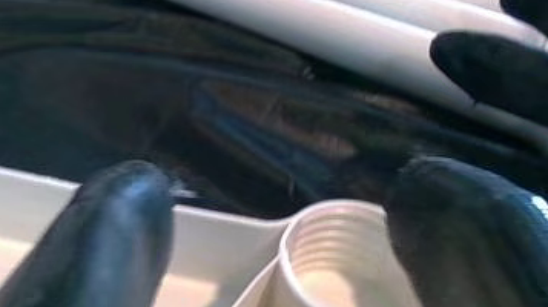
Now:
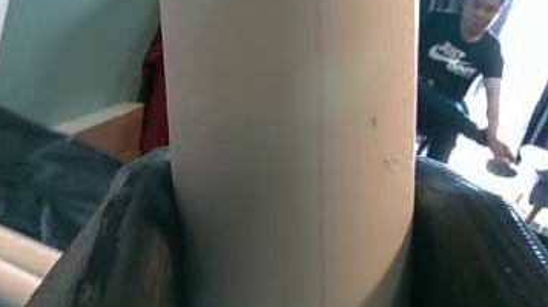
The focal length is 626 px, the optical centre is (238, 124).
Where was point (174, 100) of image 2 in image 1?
moved
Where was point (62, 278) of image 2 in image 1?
on the gripper
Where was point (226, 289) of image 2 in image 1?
moved
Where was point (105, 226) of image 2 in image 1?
on the gripper
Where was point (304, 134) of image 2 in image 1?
out of view
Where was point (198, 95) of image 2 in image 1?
moved
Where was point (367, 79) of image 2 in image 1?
out of view
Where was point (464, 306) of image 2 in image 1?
on the gripper
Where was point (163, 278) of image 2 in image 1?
on the gripper
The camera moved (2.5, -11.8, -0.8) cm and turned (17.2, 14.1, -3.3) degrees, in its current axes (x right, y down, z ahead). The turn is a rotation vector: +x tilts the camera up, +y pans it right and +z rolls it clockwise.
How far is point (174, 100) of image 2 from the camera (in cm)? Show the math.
Match in image 1: it moved, so can't triangulate
Depth ≈ 7.8 cm
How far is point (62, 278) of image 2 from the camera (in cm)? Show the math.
Match in image 1: it moves with the camera, so can't triangulate
Depth ≈ 6.8 cm
